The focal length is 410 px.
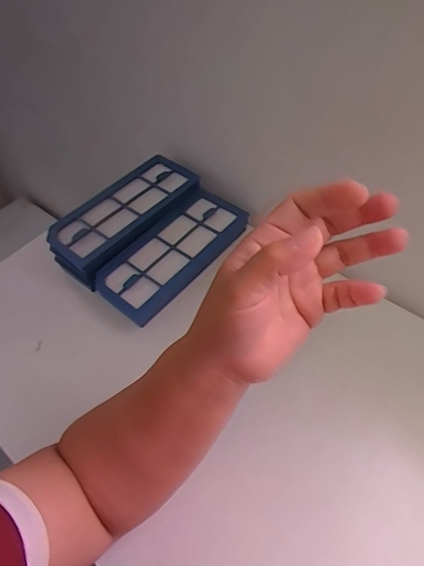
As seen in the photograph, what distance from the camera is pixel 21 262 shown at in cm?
55.2

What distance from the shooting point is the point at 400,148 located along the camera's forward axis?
1.201 feet

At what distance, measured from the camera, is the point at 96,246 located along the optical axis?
0.493m

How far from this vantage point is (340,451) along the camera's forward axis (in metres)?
0.390

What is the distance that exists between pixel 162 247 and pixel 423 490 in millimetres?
376

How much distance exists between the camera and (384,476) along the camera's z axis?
382mm

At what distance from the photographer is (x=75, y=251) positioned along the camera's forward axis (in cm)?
48.4

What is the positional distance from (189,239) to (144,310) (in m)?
0.121

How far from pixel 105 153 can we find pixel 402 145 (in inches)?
18.78

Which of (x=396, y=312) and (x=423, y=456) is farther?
(x=396, y=312)

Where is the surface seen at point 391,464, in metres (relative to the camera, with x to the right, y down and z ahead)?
(0.171, 0.173, 0.389)

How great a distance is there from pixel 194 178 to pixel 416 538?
465 mm

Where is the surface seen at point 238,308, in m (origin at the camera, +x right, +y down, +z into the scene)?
(0.014, 0.013, 0.209)

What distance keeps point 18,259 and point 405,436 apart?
514 millimetres

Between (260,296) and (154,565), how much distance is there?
0.268 m

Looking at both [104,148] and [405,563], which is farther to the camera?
[104,148]

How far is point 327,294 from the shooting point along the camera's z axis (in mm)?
257

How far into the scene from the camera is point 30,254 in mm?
556

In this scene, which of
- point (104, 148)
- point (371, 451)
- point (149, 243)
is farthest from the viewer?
point (104, 148)

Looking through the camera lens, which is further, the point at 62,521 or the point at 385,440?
the point at 385,440

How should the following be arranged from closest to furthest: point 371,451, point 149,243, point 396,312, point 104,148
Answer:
point 371,451 < point 396,312 < point 149,243 < point 104,148

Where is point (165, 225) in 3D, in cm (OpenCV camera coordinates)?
(-6.2, -7.7, 54.2)

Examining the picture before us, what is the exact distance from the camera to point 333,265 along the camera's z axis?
0.853 ft
